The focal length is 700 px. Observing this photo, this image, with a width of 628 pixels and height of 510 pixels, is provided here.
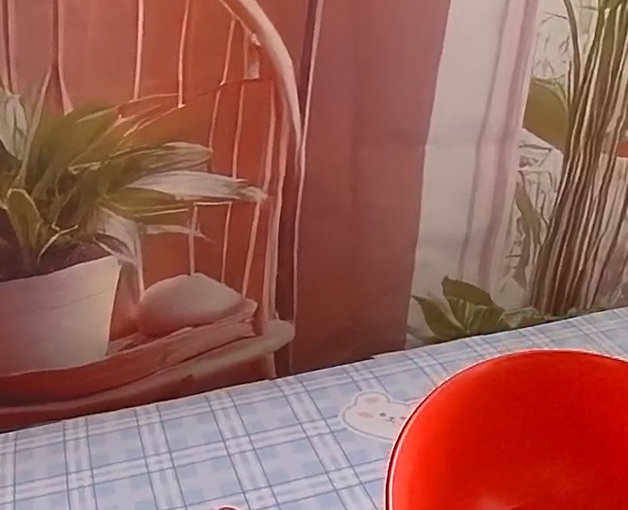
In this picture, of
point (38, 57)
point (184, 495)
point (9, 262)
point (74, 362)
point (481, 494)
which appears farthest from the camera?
point (74, 362)

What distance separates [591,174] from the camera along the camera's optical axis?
2.166 feet

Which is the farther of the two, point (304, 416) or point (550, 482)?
point (304, 416)

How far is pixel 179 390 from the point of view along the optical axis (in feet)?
1.98

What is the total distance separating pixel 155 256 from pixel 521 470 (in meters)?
0.41

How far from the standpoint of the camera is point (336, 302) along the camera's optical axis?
2.107 ft

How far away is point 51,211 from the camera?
0.50m

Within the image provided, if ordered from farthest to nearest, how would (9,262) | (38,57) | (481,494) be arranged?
(9,262) > (38,57) > (481,494)

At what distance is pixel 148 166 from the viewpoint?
515 mm

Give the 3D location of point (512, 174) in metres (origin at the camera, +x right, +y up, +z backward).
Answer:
(0.180, 0.078, -0.637)

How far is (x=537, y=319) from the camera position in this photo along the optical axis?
730 millimetres

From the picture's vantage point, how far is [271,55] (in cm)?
51.1

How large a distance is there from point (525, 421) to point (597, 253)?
0.57 metres

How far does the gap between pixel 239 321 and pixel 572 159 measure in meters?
0.35

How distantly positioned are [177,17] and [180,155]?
0.342 feet

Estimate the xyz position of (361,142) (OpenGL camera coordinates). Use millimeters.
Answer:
(37, 92, -576)

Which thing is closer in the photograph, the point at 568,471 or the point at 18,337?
the point at 568,471

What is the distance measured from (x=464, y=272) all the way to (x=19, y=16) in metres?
0.46

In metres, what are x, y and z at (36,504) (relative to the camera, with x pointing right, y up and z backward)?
(-0.172, -0.140, -0.384)

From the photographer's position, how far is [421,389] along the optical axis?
1.602 feet

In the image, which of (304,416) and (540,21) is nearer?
(304,416)

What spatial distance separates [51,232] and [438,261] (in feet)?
1.14

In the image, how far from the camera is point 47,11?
0.44 meters
